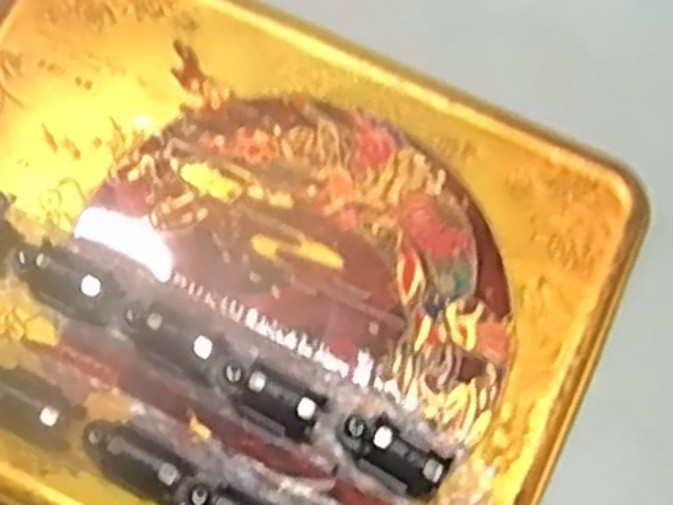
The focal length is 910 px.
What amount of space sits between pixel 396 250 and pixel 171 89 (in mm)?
96

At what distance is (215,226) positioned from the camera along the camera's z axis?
0.30 metres

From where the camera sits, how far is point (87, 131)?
1.019ft

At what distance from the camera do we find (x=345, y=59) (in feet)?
1.09

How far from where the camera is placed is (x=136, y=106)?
316mm

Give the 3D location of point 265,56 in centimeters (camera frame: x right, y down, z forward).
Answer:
(-2.6, -7.0, 32.8)

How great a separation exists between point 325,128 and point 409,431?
10.7 centimetres

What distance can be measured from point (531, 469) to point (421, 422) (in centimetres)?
3.8

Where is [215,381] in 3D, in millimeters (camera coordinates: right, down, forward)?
(-39, 41, 289)

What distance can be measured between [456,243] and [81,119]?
0.14 metres

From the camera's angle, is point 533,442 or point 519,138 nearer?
point 533,442

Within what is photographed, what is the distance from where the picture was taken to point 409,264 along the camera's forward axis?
0.31 metres

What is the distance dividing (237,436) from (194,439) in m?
0.01

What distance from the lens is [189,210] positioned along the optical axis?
30.6 centimetres

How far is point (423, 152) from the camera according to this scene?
1.057 feet

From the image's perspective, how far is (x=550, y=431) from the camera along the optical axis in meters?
0.30

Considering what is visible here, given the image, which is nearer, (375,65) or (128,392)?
(128,392)

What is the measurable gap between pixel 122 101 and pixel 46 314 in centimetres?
8.0

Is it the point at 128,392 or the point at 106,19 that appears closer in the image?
the point at 128,392

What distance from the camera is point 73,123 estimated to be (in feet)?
1.02

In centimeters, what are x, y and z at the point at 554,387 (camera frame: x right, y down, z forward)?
(6.9, 4.4, 30.4)
